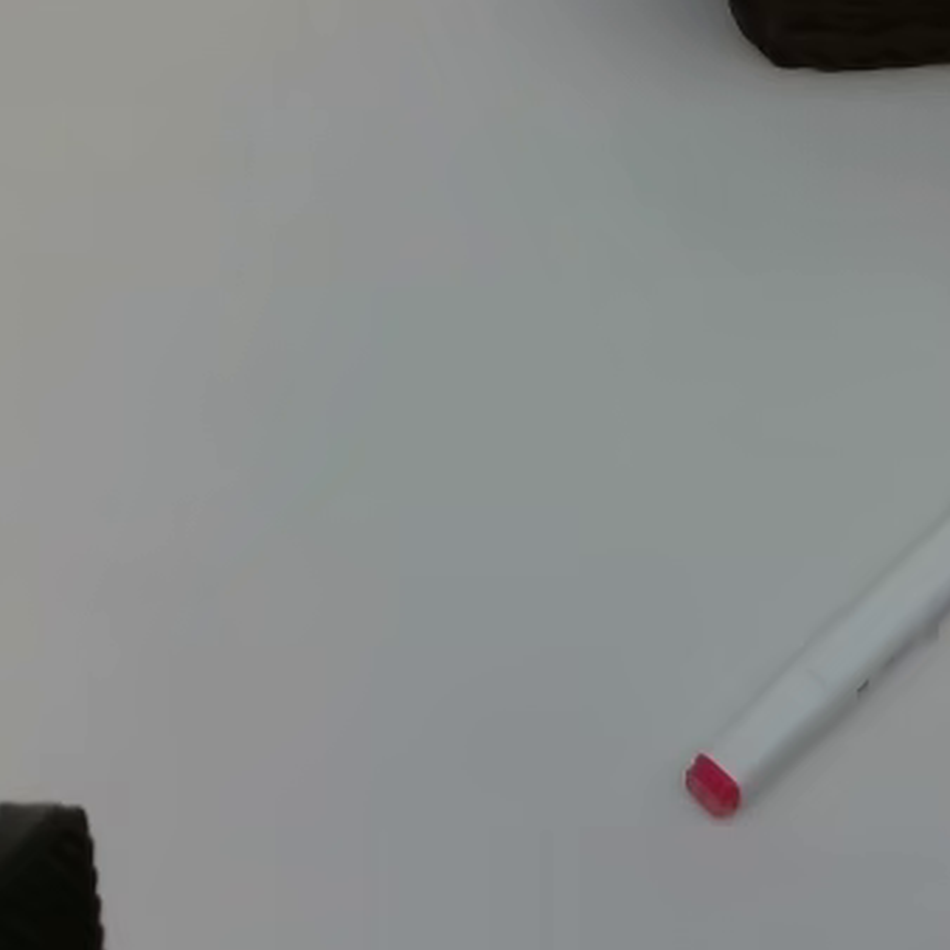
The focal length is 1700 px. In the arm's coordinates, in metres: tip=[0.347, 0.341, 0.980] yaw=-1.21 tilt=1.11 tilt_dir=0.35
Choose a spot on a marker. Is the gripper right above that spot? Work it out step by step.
Marker: at (931, 577)
Spot straight below the gripper: below the image
Error right in the image ≈ 0.080 m
Error up in the image ≈ 0.167 m
Image right, in the arm's axes = (cos(yaw), sin(yaw)) = (cos(-1.21), sin(-1.21)) = (0.353, -0.936)
Image up, in the arm's axes = (-sin(yaw), cos(yaw)) = (0.936, 0.353)
Move = error right × image right + error up × image up = 0.080 × (0.353, -0.936) + 0.167 × (0.936, 0.353) = (0.185, -0.016) m
Goal = tip + move = (0.347, 0.341) + (0.185, -0.016) = (0.532, 0.325) m
Distance to move = √(0.185² + (-0.016)²) = 0.186 m
Lined up (within 0.02 m)? 0.186 ≥ 0.02, so no
